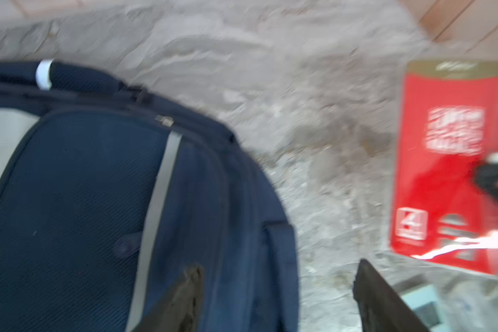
Best lateral move for the gripper to line up with the backpack at column 78, row 196: left.
Horizontal move in the image needed to bring the red packet at column 452, row 160 to the backpack at column 78, row 196: left.
